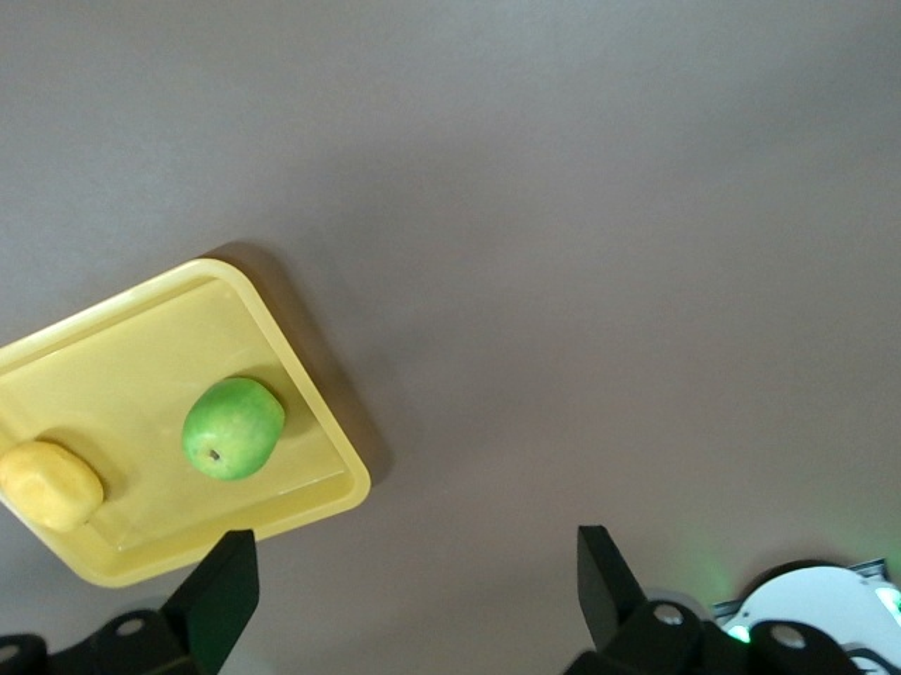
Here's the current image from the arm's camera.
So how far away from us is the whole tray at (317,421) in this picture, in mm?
500 millimetres
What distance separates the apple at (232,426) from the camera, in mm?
426 millimetres
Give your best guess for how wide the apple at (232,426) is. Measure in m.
0.073 metres
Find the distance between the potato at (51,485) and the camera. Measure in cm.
47.9 centimetres
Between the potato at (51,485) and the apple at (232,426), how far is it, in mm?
201 millimetres
